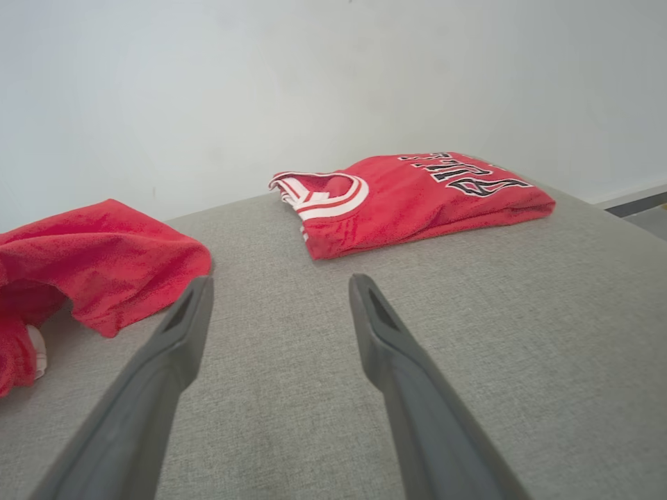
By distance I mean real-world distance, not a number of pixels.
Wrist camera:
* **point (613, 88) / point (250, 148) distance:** 69.0 centimetres
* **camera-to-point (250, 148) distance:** 58.4 centimetres
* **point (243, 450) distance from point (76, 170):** 56.8 centimetres
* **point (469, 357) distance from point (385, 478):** 8.5 centimetres
